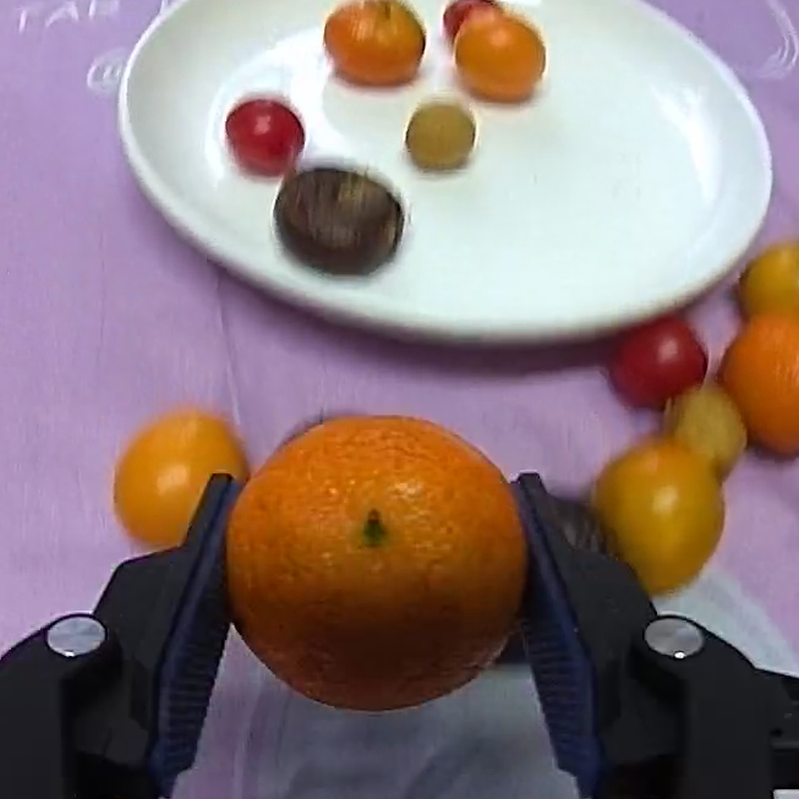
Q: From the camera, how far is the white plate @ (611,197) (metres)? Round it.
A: approximately 0.28 metres
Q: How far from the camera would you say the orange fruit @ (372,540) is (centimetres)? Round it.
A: approximately 9 centimetres
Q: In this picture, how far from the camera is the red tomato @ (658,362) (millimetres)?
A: approximately 214 millimetres
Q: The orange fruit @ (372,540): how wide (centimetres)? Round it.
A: approximately 4 centimetres
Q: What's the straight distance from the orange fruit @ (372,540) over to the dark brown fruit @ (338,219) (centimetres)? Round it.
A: approximately 15 centimetres
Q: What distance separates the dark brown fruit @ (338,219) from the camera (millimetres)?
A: approximately 233 millimetres
